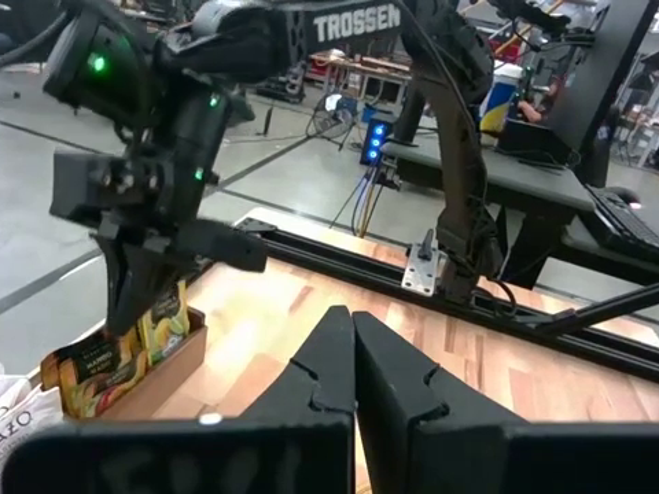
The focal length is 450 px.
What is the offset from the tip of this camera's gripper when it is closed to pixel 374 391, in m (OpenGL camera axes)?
(0.001, -0.006, 0.030)

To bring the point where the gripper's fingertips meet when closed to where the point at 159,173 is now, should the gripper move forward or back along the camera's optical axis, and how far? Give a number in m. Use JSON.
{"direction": "forward", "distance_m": 0.202}

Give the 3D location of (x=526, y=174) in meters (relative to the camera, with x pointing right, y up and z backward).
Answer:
(0.404, 0.148, -0.925)

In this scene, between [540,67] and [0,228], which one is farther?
[0,228]

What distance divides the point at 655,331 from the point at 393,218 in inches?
89.63

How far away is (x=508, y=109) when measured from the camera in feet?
3.639

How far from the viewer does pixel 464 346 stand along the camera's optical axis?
0.620 meters

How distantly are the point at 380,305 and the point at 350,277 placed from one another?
6.9 cm

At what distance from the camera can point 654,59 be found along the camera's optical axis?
174.51 inches

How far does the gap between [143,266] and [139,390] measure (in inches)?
5.42

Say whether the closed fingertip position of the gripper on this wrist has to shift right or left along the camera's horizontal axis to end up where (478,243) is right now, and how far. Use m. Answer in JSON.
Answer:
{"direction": "right", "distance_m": 0.204}

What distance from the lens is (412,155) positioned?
3.120ft

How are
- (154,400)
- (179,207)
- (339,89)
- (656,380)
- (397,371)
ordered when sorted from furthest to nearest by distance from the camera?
(339,89) → (656,380) → (154,400) → (179,207) → (397,371)

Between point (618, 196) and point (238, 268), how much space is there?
1.229 metres

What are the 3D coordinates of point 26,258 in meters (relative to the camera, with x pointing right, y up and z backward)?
(-1.358, -0.052, -1.935)

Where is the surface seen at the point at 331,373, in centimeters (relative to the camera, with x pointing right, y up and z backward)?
(0.0, -2.1, -7.2)

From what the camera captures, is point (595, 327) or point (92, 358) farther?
point (595, 327)

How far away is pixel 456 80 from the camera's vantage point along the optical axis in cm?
47.1

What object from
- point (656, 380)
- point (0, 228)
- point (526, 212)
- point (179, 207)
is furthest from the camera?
point (0, 228)

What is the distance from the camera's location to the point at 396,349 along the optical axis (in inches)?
3.24

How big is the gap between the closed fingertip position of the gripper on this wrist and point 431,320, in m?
0.575

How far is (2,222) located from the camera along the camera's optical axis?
7.030 ft

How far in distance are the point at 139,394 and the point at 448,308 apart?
1.502ft

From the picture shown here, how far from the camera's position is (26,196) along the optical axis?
2.432 meters

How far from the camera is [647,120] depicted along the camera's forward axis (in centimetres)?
455.1

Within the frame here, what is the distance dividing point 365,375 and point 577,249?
0.969 m

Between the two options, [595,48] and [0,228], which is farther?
[0,228]
